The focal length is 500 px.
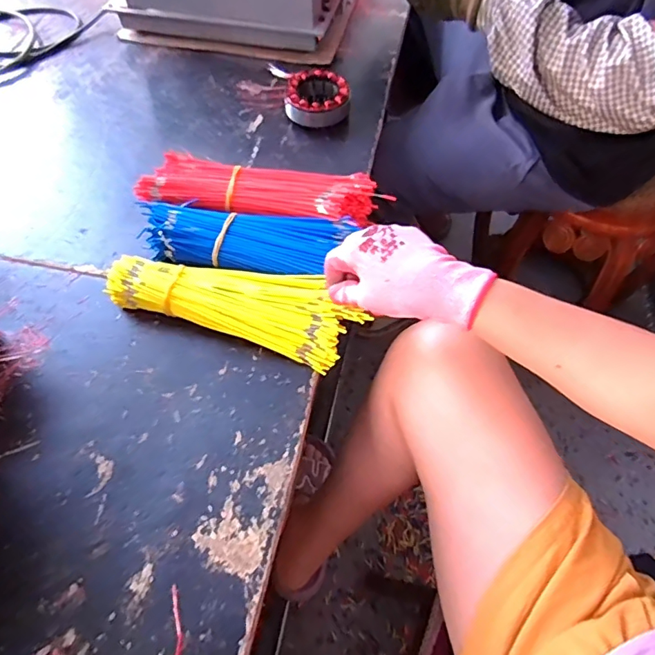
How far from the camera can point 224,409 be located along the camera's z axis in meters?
0.467

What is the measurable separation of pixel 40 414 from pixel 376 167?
553 millimetres

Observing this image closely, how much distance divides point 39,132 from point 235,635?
2.213ft

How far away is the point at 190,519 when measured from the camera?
41.6cm

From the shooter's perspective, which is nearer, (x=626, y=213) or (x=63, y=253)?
(x=63, y=253)

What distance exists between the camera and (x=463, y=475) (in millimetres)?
478

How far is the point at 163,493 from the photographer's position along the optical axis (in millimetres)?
429

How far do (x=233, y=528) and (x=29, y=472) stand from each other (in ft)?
0.625

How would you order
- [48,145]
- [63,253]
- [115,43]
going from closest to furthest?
[63,253]
[48,145]
[115,43]

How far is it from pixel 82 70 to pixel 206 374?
0.562 meters

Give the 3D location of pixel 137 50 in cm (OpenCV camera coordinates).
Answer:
(-29.7, -43.4, 78.1)

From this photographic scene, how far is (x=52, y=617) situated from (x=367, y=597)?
623 mm

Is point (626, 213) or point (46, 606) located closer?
point (46, 606)

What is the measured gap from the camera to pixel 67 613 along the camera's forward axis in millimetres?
381

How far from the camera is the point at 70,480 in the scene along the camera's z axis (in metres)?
0.437

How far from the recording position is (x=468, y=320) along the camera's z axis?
1.187 ft

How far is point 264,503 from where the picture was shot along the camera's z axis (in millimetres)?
420

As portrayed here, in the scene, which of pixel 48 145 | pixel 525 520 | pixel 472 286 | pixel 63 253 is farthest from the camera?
pixel 48 145

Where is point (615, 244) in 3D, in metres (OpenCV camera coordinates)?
(0.493, -0.141, 0.852)

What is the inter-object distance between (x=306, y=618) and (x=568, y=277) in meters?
0.979

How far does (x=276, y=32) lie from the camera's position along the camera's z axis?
733 millimetres

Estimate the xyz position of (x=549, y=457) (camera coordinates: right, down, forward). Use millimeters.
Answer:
(212, 123, 475)

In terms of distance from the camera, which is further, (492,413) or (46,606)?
(492,413)
